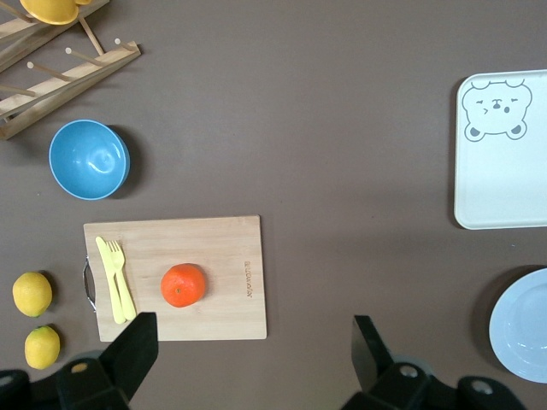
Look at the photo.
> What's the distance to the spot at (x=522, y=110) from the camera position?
about 560mm
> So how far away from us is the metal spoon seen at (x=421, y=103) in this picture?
no metal spoon in this image
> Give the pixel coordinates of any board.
(x=254, y=334)
